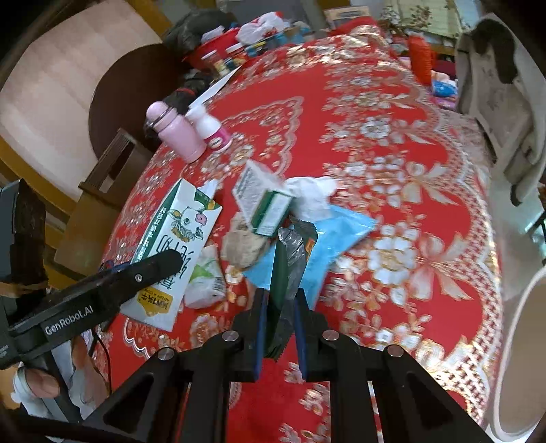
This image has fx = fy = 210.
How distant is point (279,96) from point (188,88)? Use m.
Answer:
My estimate is 0.811 m.
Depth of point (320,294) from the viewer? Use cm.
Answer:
Roughly 19.2 cm from the viewpoint.
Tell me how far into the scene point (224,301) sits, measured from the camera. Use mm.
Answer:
It's roughly 233 mm from the lens.
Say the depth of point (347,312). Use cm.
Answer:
Around 17.3 cm.
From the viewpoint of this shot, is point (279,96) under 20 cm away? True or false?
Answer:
false
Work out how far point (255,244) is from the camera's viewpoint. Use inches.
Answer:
The depth is 8.5 in.
